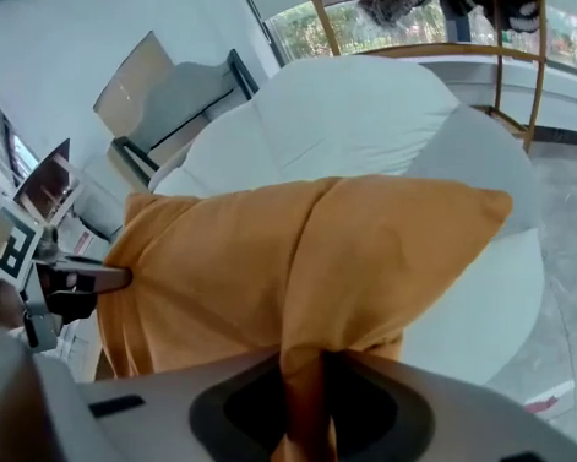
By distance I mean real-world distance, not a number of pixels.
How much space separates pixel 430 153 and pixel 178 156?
0.612 metres

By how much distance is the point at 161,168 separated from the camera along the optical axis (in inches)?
20.55

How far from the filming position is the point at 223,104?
2.596ft

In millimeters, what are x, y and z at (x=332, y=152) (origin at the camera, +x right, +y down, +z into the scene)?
(98, -184, 409)

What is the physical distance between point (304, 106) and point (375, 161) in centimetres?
21.0

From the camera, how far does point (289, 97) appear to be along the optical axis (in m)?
0.407

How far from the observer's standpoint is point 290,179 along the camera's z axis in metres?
0.478

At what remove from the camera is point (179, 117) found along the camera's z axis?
0.729 m

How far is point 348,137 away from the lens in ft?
1.243

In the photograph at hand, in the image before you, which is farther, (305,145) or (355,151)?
(305,145)

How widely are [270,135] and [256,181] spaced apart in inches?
4.83

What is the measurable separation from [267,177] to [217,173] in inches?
5.12

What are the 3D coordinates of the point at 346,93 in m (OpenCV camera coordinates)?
(0.115, -0.306, 0.352)

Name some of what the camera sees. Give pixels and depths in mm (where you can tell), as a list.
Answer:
- cushion (301, 433)
- white seat (382, 113): 325 mm

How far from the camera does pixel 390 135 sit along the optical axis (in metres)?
0.328

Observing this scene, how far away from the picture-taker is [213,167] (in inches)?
18.36

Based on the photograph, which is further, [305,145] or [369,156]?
[305,145]

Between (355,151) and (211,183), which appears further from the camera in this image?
(211,183)
